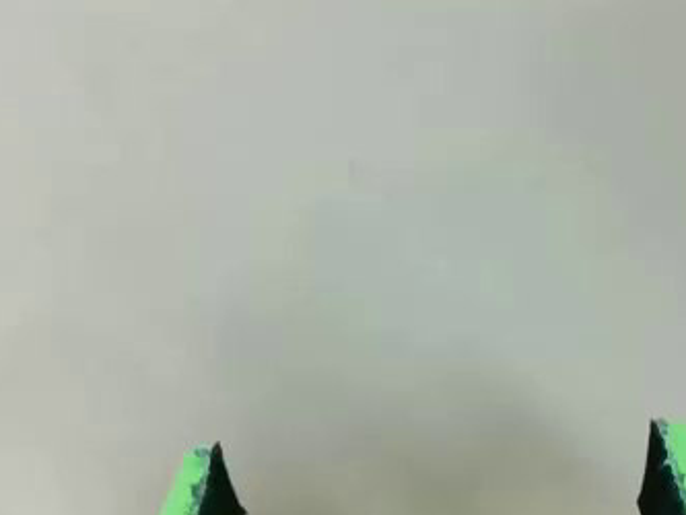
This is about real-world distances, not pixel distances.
1. distance pixel (511,71) and pixel (250,163)
Approx. 9.8 centimeters
2. Guess how far pixel (421,505) is from the lens.
Approx. 23.8 centimeters
3. How far is pixel (301,225) to pixel (365,355)?
Approx. 4.8 centimeters
4. Depth of pixel (163,75) from the viewer?
Approx. 25.4 centimeters
5. How far off is pixel (250,163) from whoever took this picture?
Approx. 25.1 centimeters
6. Compute the depth of pixel (301,225) in camera coordinates.
Approx. 24.9 centimeters
7. What depth would a depth sensor at the camera report for pixel (345,219)?
Approx. 24.9 centimeters
8. How far is pixel (511,71) from me, looking through this camera?
Approx. 25.9 centimeters
